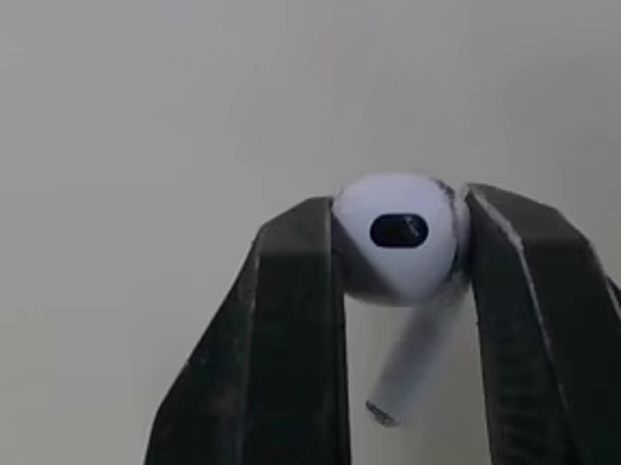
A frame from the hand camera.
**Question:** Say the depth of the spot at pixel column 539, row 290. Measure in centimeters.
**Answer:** 7.4 cm

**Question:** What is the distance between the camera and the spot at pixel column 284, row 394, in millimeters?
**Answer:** 69 mm

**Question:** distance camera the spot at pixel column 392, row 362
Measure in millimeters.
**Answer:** 109 mm

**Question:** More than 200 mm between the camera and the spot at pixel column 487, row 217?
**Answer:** No

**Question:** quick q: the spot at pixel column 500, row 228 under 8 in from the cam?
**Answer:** Yes

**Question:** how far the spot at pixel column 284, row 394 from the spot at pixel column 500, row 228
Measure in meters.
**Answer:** 0.031 m

